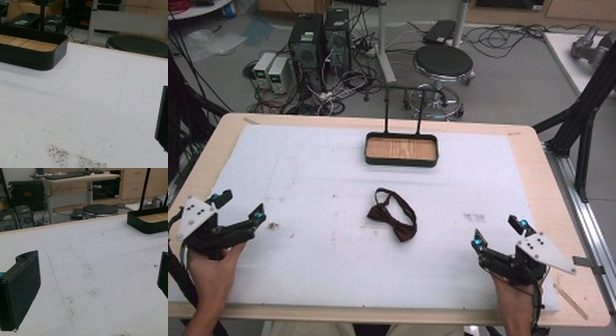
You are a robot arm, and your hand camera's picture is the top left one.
Input: How far does the camera sit from pixel (60, 73)?
A. 0.238 m
B. 0.768 m
C. 0.352 m
D. 0.520 m
Output: C
Input: What's the 3D distance pixel (118, 117) to pixel (72, 12)?
A. 6.914 m
B. 4.336 m
C. 2.719 m
D. 1.705 m
Output: C
Input: Determine whether pixel (72, 12) is positioned at a distance of less than 4 m from the camera.
A. No
B. Yes
Output: B
Input: what depth is pixel (67, 126) at
A. 0.506 m
B. 0.248 m
Output: B
Input: Am I right that pixel (118, 117) is closer to the camera than pixel (124, 89), or not?
A. Yes
B. No
Output: A
Input: Which is further into the scene, pixel (32, 127) or pixel (129, 111)?
A. pixel (129, 111)
B. pixel (32, 127)
Output: A
